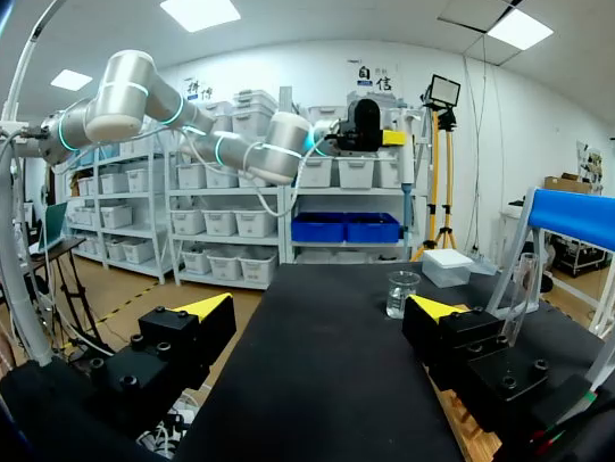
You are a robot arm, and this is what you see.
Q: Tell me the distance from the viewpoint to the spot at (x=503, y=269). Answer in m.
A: About 2.154 meters
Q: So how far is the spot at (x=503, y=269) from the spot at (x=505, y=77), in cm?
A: About 245.3 centimeters
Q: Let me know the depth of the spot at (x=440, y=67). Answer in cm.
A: About 190.8 centimeters
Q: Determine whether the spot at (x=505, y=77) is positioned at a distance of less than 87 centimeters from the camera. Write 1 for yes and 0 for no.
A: 0
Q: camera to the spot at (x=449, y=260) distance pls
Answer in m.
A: About 0.551 meters
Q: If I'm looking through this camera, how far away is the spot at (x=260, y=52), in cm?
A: About 212.3 centimeters
